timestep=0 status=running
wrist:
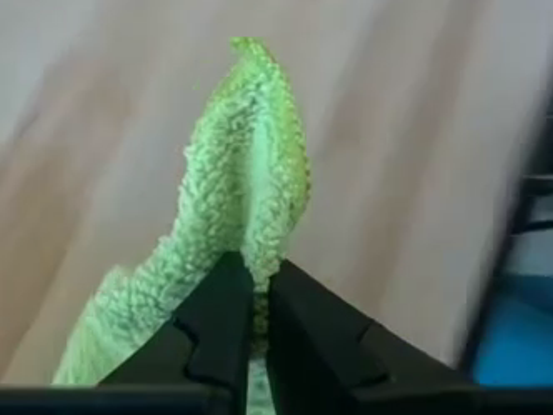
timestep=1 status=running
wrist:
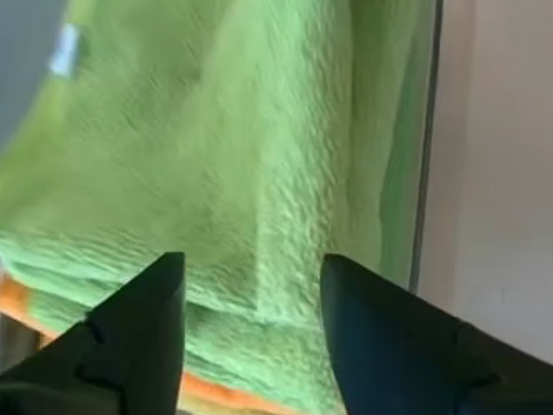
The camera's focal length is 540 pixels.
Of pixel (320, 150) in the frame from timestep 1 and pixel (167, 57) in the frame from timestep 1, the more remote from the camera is pixel (167, 57) in the frame from timestep 1.
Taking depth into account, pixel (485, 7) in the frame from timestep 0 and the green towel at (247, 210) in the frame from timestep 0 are 269 mm apart.
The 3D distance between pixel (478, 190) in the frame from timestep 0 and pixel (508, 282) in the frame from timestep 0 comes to 60 mm.
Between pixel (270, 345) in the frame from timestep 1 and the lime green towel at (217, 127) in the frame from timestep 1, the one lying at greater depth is the lime green towel at (217, 127) in the frame from timestep 1.
